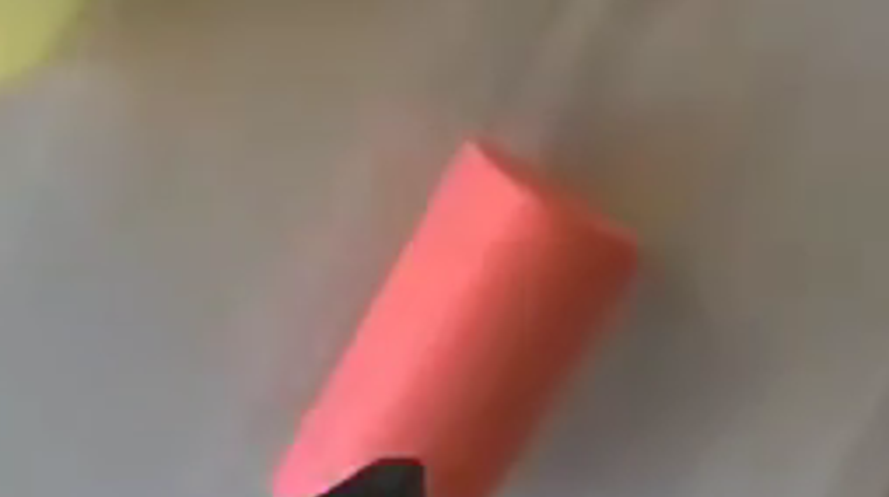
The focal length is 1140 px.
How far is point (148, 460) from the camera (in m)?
0.181
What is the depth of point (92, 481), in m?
0.182
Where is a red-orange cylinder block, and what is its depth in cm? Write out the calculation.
Location: (516, 271)
Edge pixels: (366, 317), (542, 419)
Apparent size = √((542 − 366)² + (419 − 317)²) = 203 px
True size ≈ 2.8 cm
Distance = focal length × true size / apparent size = 1140 × 2.8 / 203 = 15.7 cm
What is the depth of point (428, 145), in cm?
17.1
